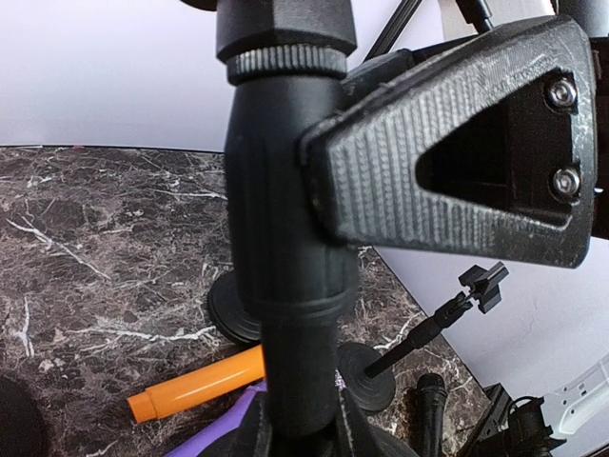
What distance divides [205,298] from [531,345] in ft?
1.970

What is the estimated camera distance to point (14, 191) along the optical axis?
13.17 inches

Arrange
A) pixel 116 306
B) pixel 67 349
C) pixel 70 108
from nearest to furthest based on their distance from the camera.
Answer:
pixel 67 349 → pixel 116 306 → pixel 70 108

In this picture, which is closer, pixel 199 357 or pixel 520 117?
pixel 520 117

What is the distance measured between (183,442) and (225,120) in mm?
583

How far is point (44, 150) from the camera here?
0.413 m

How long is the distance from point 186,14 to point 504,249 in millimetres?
567

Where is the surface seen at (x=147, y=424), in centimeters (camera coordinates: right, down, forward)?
(-14.0, 18.2, 24.8)

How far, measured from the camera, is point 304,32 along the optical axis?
46mm

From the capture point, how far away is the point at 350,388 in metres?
0.367

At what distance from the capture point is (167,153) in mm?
575

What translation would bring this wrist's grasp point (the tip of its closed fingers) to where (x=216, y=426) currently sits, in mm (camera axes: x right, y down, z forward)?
(-75, 124, 162)

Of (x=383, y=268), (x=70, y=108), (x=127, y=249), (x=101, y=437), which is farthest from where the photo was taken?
(x=383, y=268)

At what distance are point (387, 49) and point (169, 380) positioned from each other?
2.596 ft

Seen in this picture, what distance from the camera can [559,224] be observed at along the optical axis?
0.205 ft

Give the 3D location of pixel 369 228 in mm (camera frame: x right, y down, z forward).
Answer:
(12, 0, 52)

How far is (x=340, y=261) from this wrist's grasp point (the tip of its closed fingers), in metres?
0.060

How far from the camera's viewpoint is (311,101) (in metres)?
0.050

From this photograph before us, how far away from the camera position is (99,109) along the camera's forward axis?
0.468 meters

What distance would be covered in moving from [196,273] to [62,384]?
0.733 feet

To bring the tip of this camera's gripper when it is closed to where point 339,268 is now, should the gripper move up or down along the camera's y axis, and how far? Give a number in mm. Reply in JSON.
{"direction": "up", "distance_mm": 47}

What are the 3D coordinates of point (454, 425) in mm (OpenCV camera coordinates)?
(251, 310, 414)

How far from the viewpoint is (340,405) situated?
0.078 metres

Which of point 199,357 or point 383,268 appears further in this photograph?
point 383,268

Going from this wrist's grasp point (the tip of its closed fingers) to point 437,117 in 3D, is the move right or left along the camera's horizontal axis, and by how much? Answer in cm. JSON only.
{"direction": "right", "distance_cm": 2.1}

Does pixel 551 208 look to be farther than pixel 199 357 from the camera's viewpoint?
No

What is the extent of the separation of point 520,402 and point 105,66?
99.9 cm
